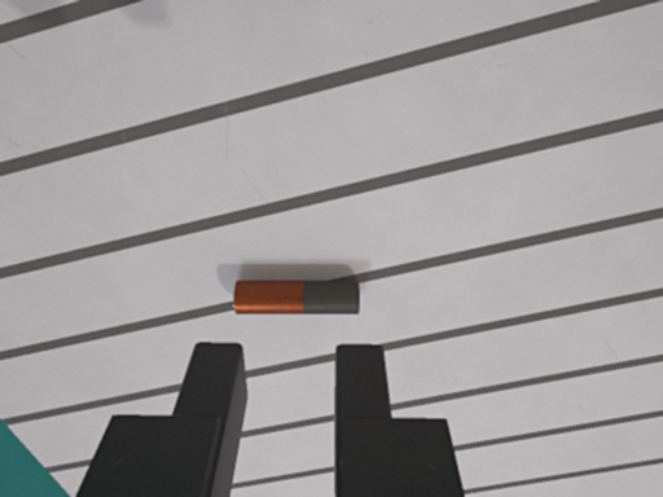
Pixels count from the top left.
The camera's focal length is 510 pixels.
**need to line the fingers up with the surface at (223, 88), which way, left or right?
A. right
B. left**
B

**In this picture, the surface at (339, 342) is left of the gripper or right?
A. left
B. right**
B

**Estimate how much forward motion is left before the fingertips come level with the battery @ (297, 297).
A. 10.9 cm
B. 5.2 cm
C. 22.6 cm
D. 47.1 cm**
A

**How far left or right should I steer the arm to line up with the surface at (530, 38)?
A. right 9.4 cm
B. left 9.4 cm**
A

